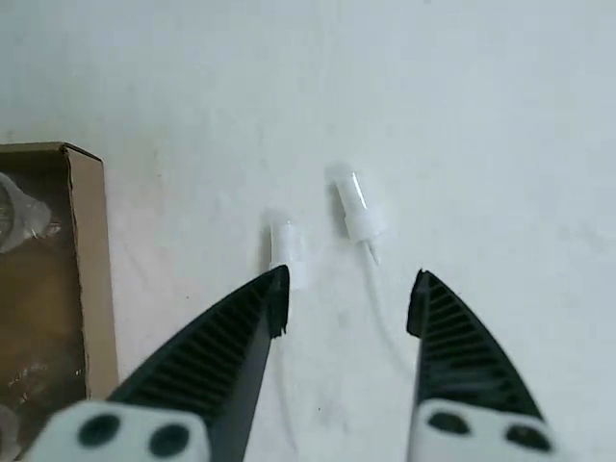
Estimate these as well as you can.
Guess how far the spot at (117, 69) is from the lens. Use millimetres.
266 mm
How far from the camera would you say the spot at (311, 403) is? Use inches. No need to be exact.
11 in
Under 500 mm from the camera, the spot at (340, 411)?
yes
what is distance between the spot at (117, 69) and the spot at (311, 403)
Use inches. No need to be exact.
9 in
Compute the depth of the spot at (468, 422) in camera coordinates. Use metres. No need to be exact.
0.08 m
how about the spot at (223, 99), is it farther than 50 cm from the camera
no
